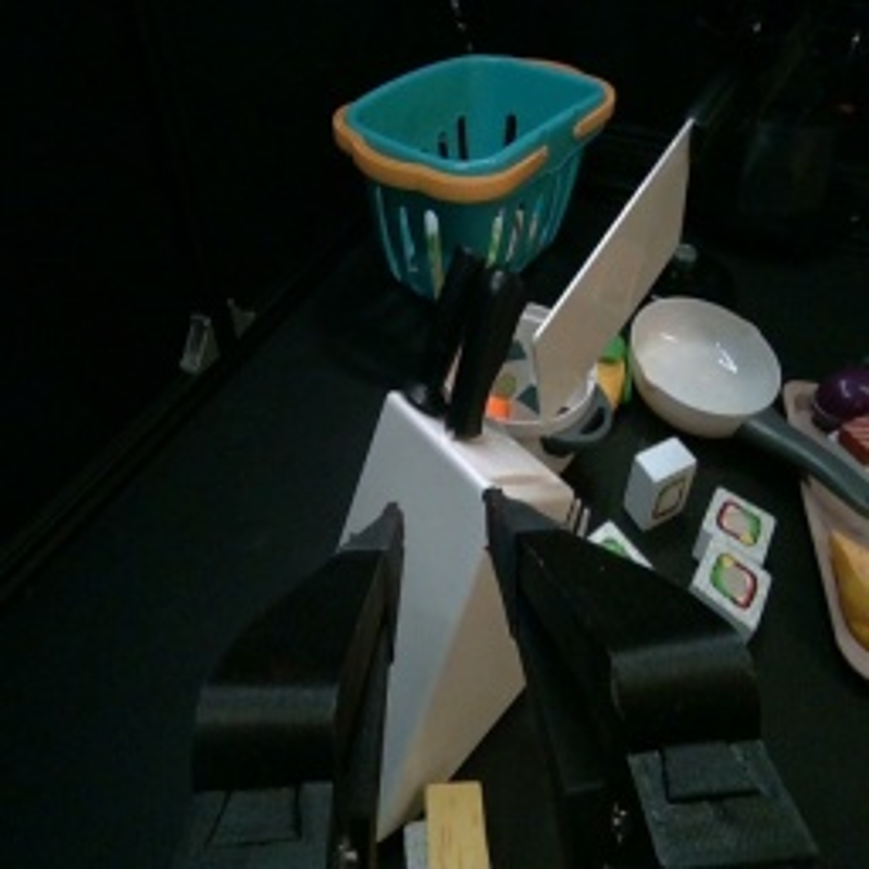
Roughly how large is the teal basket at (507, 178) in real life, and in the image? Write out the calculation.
Real size: about 25.5 cm
Edge pixels: (373, 210), (613, 107)
Apparent size = sqrt((613 - 373)^2 + (210 - 107)^2) = 261 px
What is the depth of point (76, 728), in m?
0.292
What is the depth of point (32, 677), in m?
0.310
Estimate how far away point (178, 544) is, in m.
0.362
